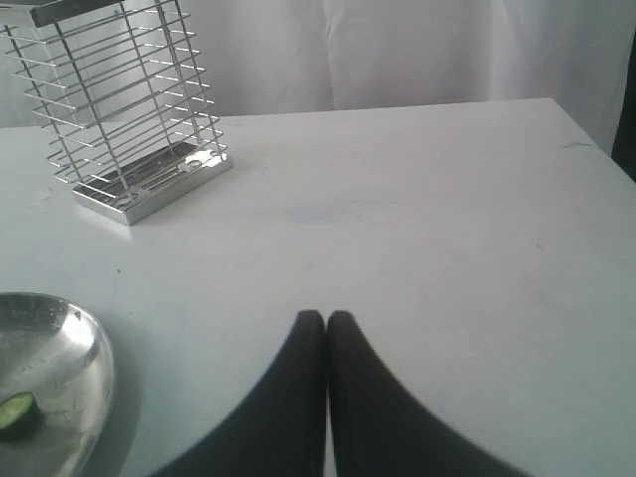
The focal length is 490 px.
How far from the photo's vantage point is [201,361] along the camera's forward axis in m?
0.34

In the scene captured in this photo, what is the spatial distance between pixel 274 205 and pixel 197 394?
235 mm

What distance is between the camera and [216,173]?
22.83 inches

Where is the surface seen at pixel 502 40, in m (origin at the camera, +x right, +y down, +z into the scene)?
(0.273, -0.259, 0.726)

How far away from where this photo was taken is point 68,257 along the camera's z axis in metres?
0.46

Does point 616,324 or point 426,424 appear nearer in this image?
point 426,424

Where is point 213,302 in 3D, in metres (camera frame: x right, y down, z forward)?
(-0.081, 0.068, 0.386)

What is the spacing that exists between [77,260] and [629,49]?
773 mm

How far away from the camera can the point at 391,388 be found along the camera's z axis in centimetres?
8.2

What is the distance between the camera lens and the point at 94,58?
0.80 meters

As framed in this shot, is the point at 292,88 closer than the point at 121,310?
No

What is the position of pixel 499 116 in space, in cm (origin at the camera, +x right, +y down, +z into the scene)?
(24.4, -13.3, 65.7)

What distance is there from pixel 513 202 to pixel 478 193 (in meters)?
0.04

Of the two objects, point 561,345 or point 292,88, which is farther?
point 292,88

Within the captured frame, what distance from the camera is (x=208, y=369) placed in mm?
331

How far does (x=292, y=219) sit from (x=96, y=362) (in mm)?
216

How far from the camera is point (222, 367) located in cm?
33.2

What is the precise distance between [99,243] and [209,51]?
0.42m

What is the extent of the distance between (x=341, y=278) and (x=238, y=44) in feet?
1.66

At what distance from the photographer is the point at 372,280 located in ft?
1.29

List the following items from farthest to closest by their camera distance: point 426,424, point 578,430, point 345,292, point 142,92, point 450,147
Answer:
point 142,92, point 450,147, point 345,292, point 578,430, point 426,424

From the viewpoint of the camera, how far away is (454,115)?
0.67 meters

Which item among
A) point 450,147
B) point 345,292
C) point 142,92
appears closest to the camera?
point 345,292
